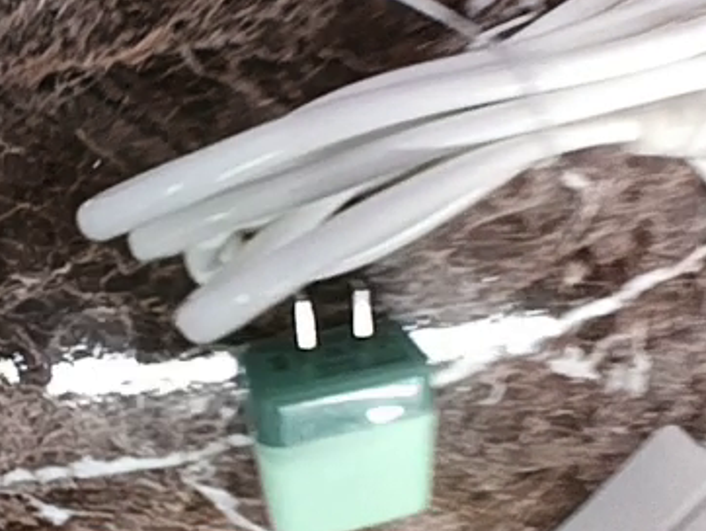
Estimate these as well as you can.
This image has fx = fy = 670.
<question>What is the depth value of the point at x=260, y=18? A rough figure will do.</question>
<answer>13 cm</answer>
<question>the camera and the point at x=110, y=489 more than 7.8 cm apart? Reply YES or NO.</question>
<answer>YES</answer>
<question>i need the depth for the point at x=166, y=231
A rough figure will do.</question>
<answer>11 cm</answer>
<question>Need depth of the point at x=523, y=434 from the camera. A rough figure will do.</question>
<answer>20 cm</answer>
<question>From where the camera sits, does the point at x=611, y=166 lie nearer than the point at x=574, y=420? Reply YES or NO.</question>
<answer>YES</answer>
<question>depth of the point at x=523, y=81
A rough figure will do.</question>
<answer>12 cm</answer>
